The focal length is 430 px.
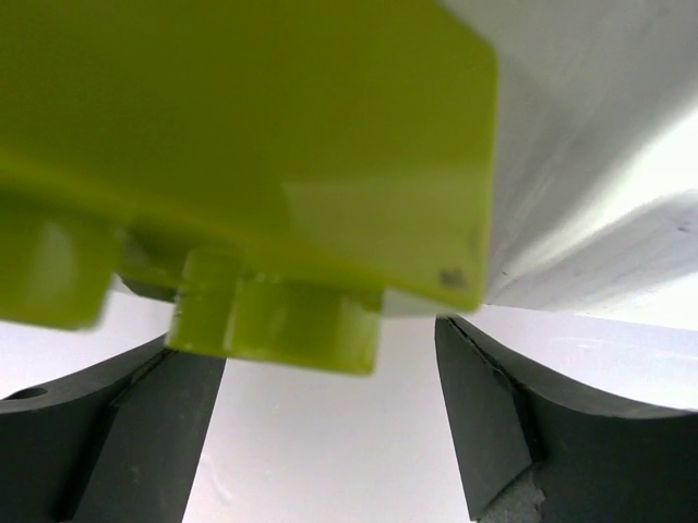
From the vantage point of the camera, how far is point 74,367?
177 mm

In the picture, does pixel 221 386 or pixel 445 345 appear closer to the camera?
pixel 445 345

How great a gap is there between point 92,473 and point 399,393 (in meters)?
0.11

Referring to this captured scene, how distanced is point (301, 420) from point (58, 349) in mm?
110

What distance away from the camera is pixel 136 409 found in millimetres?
85

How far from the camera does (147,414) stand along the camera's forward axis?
9.0 centimetres

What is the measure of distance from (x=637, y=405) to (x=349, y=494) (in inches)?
4.53

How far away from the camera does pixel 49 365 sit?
0.587 ft

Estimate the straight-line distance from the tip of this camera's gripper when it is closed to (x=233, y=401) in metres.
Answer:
0.06

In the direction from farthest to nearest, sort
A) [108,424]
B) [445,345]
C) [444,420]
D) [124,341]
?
1. [124,341]
2. [444,420]
3. [445,345]
4. [108,424]

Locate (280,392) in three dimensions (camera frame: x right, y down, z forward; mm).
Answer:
(-26, 48, 165)

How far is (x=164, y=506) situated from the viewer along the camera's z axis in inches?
3.87

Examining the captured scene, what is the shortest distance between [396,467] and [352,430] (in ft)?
0.07

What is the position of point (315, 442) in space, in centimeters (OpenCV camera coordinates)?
(-1.3, 6.6, 15.9)

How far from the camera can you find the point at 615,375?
0.15m

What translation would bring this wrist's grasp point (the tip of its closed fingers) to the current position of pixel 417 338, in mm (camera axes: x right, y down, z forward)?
(32, 10, 13)

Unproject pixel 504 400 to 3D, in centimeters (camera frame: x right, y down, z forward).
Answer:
(3.1, 2.6, 8.4)

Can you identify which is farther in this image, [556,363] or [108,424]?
[556,363]

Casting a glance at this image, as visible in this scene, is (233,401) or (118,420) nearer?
(118,420)

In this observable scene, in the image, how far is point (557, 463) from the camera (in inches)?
2.49

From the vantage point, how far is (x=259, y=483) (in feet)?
0.52

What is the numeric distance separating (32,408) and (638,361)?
0.17 m

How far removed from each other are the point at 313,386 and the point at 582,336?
0.10 meters

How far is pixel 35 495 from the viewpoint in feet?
0.20

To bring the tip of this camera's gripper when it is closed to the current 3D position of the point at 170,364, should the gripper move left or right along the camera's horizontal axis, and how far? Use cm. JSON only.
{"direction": "left", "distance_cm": 3.6}

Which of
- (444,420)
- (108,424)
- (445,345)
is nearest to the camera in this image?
(108,424)

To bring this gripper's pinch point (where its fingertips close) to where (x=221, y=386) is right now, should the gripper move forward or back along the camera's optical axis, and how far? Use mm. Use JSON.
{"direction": "forward", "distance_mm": 19}
